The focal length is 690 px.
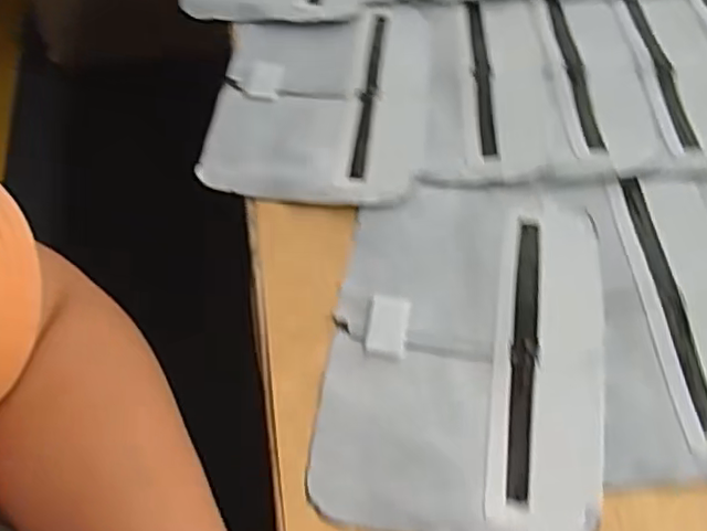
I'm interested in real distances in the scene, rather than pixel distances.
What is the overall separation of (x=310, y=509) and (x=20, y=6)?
1402 mm

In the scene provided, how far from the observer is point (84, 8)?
134.3 centimetres

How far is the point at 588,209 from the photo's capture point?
0.386 meters

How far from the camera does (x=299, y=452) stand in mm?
315

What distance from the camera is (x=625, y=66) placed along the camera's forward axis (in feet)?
1.438

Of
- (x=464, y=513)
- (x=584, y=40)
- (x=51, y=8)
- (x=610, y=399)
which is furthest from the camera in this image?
(x=51, y=8)

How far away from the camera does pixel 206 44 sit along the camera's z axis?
1275 millimetres

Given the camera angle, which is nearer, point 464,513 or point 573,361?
point 464,513

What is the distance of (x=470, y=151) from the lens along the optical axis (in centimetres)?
40.9

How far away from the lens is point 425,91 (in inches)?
17.16

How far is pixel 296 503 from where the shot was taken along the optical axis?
30.2 centimetres

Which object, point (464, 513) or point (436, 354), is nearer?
point (464, 513)

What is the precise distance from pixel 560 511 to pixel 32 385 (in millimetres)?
225

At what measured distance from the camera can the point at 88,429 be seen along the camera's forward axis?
276mm

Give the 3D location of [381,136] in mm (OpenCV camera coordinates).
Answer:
(17, -77, 415)

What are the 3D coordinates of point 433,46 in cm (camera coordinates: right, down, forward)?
(5.3, -14.6, 46.1)

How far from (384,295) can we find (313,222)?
0.207 feet

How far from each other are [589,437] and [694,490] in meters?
0.049

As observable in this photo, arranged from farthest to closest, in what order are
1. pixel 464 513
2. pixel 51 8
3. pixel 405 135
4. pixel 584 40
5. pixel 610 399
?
pixel 51 8, pixel 584 40, pixel 405 135, pixel 610 399, pixel 464 513

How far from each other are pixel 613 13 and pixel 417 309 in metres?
0.278

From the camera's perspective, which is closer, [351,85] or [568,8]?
[351,85]

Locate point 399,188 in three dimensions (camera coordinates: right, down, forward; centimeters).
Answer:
(2.6, -4.4, 39.2)

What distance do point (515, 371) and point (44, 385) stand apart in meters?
0.207
